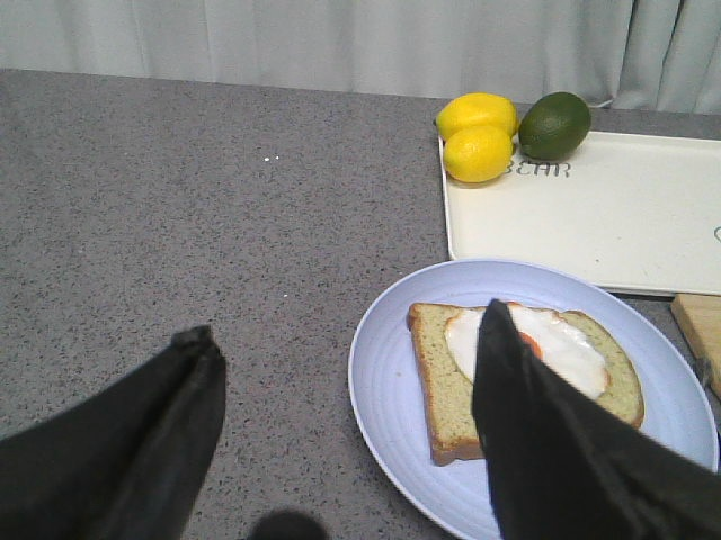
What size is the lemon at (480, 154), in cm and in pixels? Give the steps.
Actual size ≈ 6.7 cm
Endpoints: (444, 154), (512, 154)
Size in pixels = 512 − 444 = 68 px
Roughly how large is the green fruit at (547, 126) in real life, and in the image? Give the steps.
Actual size ≈ 7.0 cm
Endpoints: (519, 126), (589, 126)
Size in pixels = 589 − 519 = 70 px
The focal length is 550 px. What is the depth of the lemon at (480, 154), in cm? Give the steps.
Depth = focal length × actual size / size in pixels = 550 × 6.7 / 68 = 54.2 cm
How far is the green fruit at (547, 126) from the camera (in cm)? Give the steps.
Depth = focal length × actual size / size in pixels = 550 × 7.0 / 70 = 55.0 cm
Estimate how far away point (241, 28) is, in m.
0.68
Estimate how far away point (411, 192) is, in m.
0.56
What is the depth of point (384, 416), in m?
0.34
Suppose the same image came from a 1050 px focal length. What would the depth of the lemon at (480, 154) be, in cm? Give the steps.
Depth = focal length × actual size / size in pixels = 1050 × 6.7 / 68 = 103.5 cm
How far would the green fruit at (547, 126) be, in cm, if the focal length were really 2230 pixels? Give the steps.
Depth = focal length × actual size / size in pixels = 2230 × 7.0 / 70 = 223.0 cm
